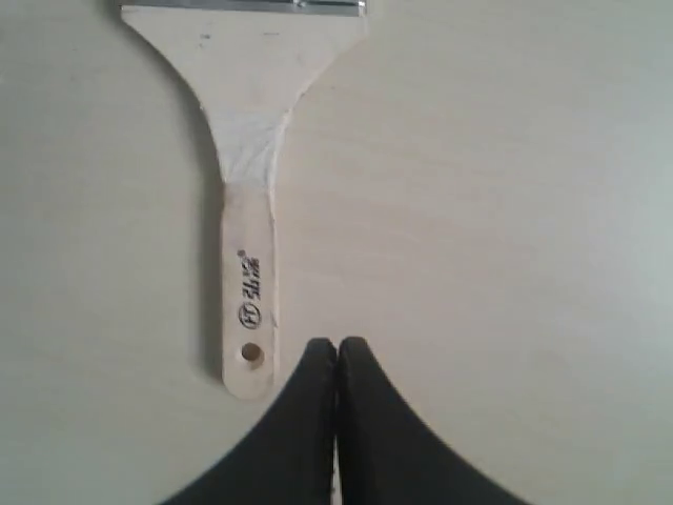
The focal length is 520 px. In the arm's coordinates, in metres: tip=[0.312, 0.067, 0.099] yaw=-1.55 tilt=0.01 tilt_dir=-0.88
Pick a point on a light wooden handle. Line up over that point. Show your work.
Light wooden handle: pixel (248, 226)
Going straight down, the gripper lands at: (332, 217)
Error right in the picture: about -0.035 m
Error up in the picture: about -0.001 m
Picture right, in the arm's axes = (cos(yaw), sin(yaw)) = (cos(-1.55), sin(-1.55)) = (0.021, -1.000)
Picture up, in the arm's axes = (-sin(yaw), cos(yaw)) = (1.000, 0.021)
Move = error right * picture right + error up * picture up = -0.035 * (0.021, -1.000) + (-0.001) * (1.000, 0.021) = (-0.002, 0.035) m
New position = tip + move = (0.312, 0.067) + (-0.002, 0.035) = (0.310, 0.102) m
Distance to move = sqrt((-0.002)^2 + 0.035^2) = 0.035 m
Lined up before the move (within 0.02 m)? 0.035 >= 0.02, so no
